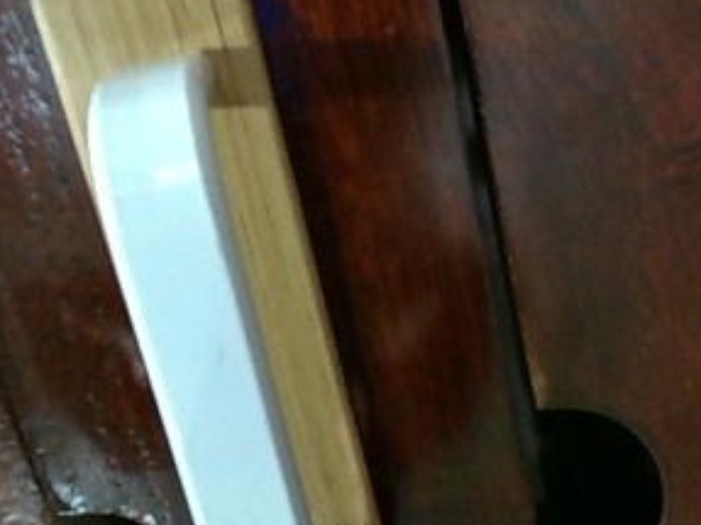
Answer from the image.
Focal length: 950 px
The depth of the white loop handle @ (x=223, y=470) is 4.9 in.
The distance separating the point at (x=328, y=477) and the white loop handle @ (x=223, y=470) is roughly 1.2 in.
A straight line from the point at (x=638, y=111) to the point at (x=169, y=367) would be 3.2 in long.
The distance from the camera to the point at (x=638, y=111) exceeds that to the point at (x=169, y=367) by 1.1 in.
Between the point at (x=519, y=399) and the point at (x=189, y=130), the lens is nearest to the point at (x=189, y=130).
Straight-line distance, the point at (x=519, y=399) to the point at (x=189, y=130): 3.0 in.
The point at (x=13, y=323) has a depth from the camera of 6.0 in.
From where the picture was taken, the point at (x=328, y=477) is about 6.0 in away.
